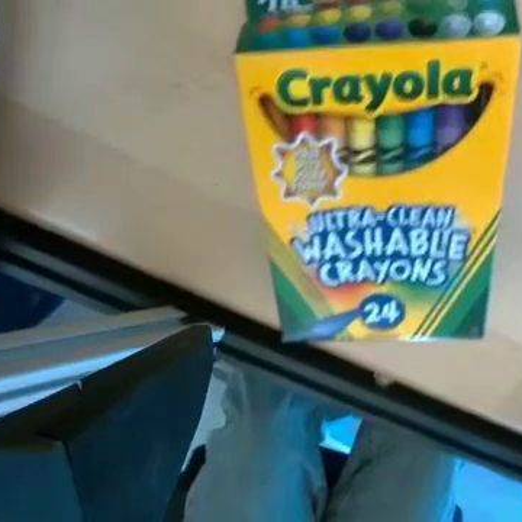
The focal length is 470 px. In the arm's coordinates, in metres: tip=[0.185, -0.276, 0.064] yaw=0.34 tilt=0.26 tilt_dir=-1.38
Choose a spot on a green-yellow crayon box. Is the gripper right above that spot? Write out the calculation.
Green-yellow crayon box: at (371, 173)
Spot straight below the gripper: (371, 243)
Error right in the picture ≈ -0.001 m
Error up in the picture ≈ 0.024 m
Picture right, in the arm's axes = (cos(yaw), sin(yaw)) = (cos(0.34), sin(0.34)) = (0.943, 0.333)
Picture up, in the arm's axes = (-sin(yaw), cos(yaw)) = (-0.333, 0.943)
Move = error right * picture right + error up * picture up = -0.001 * (0.943, 0.333) + 0.024 * (-0.333, 0.943) = (-0.009, 0.022) m
Target = tip + move = (0.185, -0.276) + (-0.009, 0.022) = (0.176, -0.254) m
Distance to move = sqrt((-0.009)^2 + 0.022^2) = 0.024 m
Lined up (within 0.02 m)? 0.024 >= 0.02, so no
